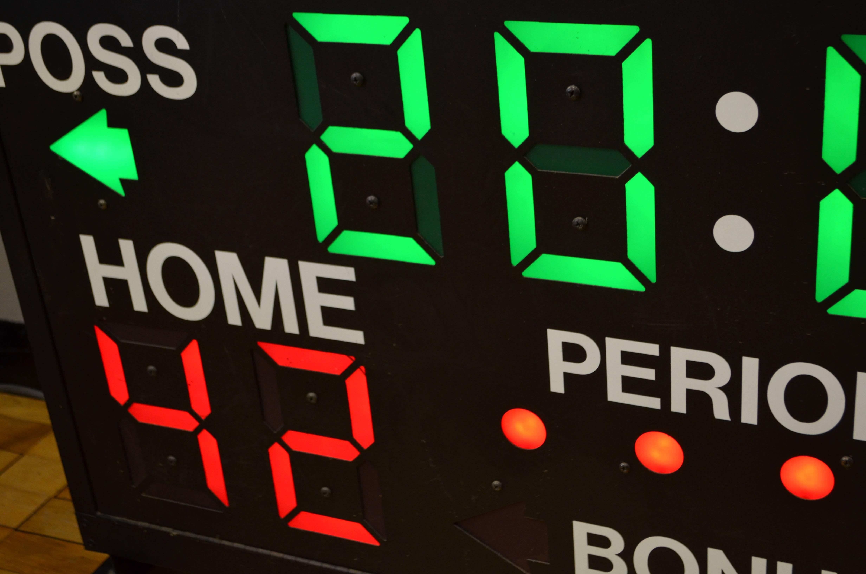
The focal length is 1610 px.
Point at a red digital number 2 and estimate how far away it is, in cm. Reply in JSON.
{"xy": [319, 440], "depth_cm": 110.4}
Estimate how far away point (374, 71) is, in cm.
96.1
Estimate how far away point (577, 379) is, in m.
0.994
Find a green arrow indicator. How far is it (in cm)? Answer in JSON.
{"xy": [100, 151], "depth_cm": 106.5}
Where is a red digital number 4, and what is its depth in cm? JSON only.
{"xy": [171, 414], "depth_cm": 114.8}
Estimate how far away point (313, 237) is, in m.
1.028
